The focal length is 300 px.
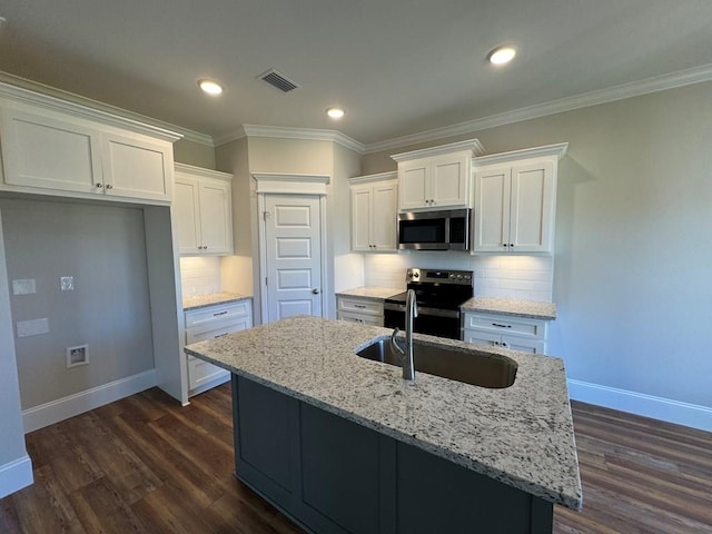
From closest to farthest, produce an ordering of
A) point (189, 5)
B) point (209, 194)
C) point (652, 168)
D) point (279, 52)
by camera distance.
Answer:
point (189, 5), point (279, 52), point (652, 168), point (209, 194)

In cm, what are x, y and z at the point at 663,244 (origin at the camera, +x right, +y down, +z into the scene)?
(261, -19, 254)

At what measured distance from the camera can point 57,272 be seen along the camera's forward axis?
2.60m

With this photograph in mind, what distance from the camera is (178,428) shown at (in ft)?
8.28

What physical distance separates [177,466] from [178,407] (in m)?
0.86

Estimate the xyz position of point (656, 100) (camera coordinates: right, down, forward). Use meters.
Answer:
(2.51, -1.39, 2.50)

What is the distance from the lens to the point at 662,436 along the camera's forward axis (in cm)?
238

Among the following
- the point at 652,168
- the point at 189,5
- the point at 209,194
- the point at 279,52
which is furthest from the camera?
the point at 209,194

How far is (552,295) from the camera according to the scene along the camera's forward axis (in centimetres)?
300

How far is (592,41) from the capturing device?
1991 millimetres

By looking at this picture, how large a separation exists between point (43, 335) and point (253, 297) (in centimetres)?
175

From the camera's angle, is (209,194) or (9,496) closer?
(9,496)

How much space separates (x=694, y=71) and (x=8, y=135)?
16.0 feet

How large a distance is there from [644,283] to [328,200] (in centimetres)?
316

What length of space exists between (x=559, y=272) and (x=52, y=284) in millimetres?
4638

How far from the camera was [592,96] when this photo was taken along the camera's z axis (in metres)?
2.69

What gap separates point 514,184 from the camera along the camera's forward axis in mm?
2801

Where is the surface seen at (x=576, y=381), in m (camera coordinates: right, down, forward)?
(2.17, 1.12, 2.94)

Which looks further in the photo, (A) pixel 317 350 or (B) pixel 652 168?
(B) pixel 652 168

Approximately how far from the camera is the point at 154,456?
2201 millimetres

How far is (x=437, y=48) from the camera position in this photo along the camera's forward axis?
204cm

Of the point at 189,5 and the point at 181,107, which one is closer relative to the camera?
the point at 189,5

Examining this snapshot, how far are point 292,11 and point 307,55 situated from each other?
1.32ft
